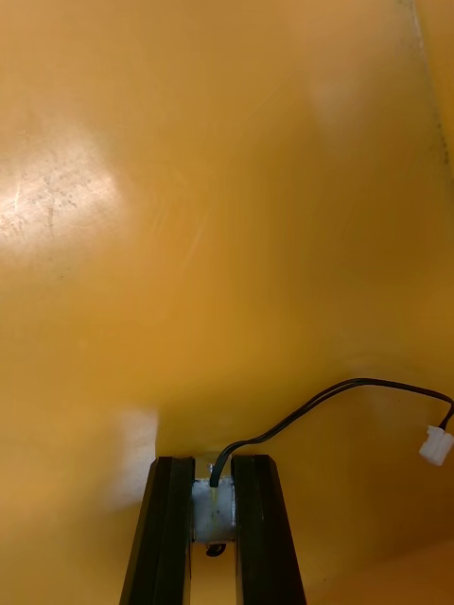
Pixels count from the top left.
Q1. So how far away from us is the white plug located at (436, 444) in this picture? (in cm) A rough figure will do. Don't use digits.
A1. ten centimetres

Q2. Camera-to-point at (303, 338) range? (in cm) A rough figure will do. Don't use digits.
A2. nine centimetres

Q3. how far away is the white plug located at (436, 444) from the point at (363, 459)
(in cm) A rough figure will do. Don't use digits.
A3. two centimetres

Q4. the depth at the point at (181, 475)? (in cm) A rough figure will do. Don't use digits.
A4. nine centimetres

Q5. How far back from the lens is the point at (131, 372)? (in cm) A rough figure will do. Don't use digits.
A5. nine centimetres

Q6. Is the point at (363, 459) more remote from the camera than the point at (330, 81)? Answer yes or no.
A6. yes

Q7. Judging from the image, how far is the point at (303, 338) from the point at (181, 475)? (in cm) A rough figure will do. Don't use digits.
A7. five centimetres

